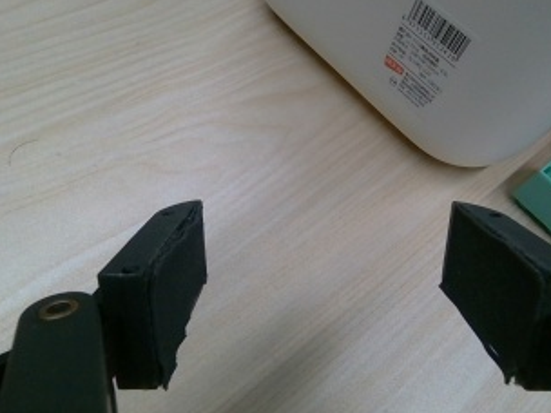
Distance between the barcode label at [430, 48] and the white bin at [492, 93] please
(in cm)
Answer:
2.7
How much is the distance from the surface at [189, 377] to the surface at [78, 96]? (in cm)
Answer:
12.9
depth of the white bin at [492, 93]
(in cm)
Answer:
13.3
Say the depth of the barcode label at [430, 48]. (in cm)
Answer:
13.7
